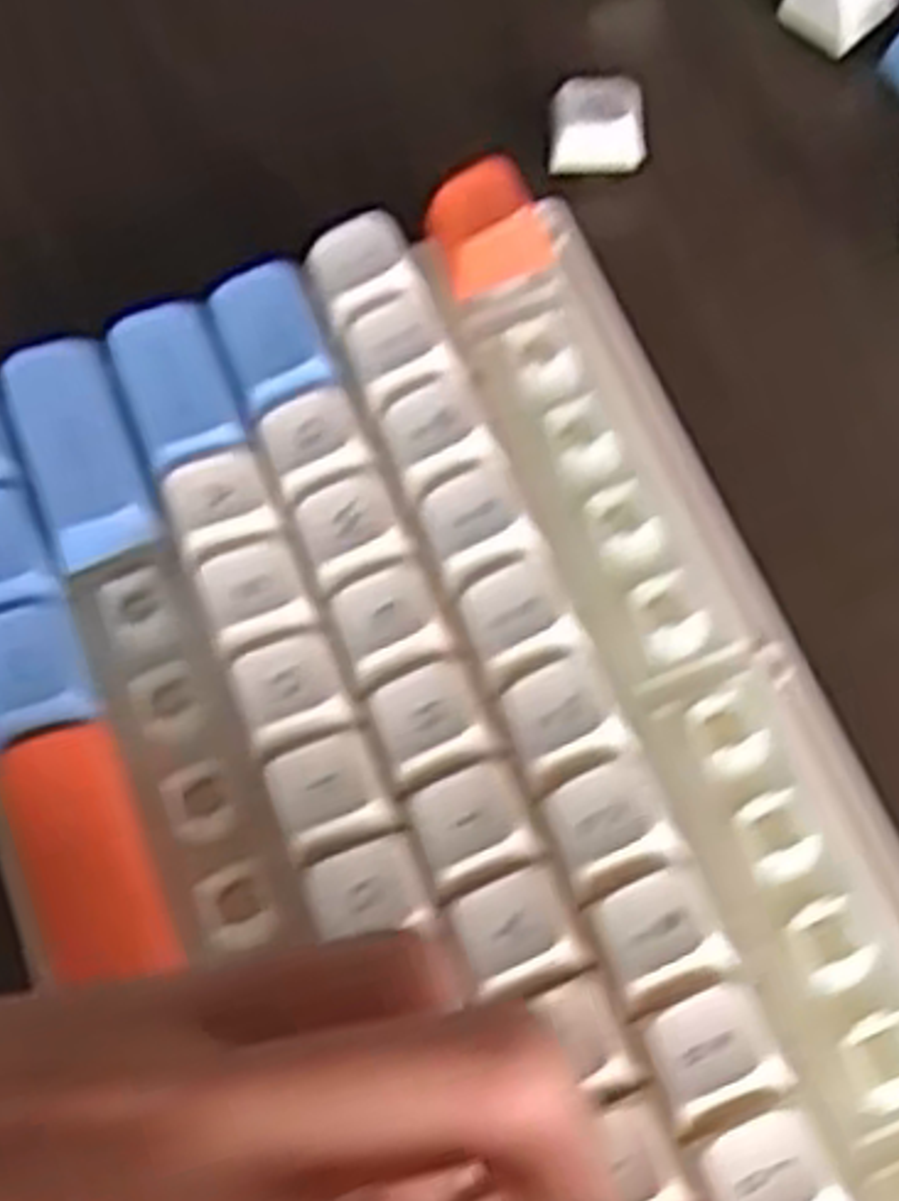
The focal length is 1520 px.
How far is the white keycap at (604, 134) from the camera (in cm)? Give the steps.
Edge pixels: (598, 75), (598, 179)
True size: about 2.1 cm
Size in pixels = 179 - 75 = 104 px
Distance from the camera = focal length * true size / size in pixels = 1520 * 2.1 / 104 = 30.7 cm
